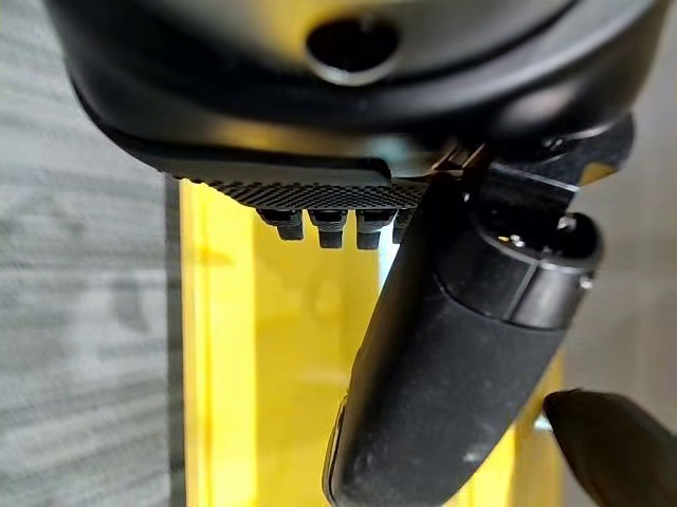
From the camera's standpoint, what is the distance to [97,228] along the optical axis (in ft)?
1.74

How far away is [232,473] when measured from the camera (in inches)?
19.47

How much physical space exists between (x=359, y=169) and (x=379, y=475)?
0.257ft

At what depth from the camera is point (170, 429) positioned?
60.1 cm

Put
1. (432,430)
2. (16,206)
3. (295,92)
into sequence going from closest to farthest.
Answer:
(295,92) → (432,430) → (16,206)

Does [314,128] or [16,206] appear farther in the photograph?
[16,206]

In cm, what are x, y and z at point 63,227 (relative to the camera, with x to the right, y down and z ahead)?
(-45.2, -6.0, 50.0)

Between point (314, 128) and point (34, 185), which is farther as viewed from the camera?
point (34, 185)

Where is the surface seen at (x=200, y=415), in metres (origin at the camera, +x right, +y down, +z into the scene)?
(-0.225, 0.220, 0.473)

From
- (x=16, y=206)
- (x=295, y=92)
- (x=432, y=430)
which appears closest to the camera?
(x=295, y=92)

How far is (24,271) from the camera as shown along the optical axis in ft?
1.53

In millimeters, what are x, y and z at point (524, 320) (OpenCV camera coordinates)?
(33, 11, 63)

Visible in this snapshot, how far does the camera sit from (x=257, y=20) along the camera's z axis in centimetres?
4.6

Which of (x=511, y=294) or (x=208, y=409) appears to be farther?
(x=208, y=409)

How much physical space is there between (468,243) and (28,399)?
0.67 m

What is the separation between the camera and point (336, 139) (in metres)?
0.06

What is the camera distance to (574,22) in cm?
4.2

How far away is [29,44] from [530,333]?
0.75m

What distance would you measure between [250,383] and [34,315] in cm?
33.2

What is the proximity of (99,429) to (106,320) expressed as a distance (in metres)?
0.18

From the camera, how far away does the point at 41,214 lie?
1.579ft

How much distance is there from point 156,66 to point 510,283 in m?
0.07

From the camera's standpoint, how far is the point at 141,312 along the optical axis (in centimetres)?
57.1
